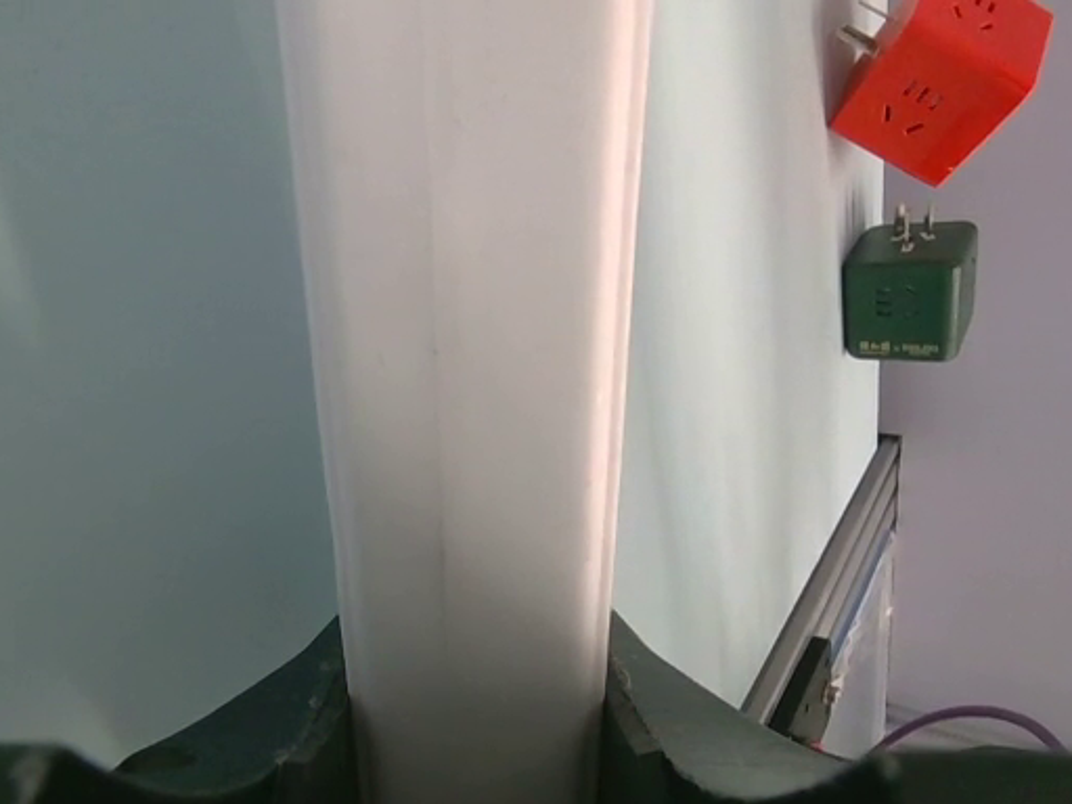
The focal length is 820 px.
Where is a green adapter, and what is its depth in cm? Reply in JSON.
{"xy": [907, 294], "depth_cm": 42.0}
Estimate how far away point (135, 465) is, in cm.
12.5
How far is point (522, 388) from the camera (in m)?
0.080
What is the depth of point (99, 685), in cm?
12.5
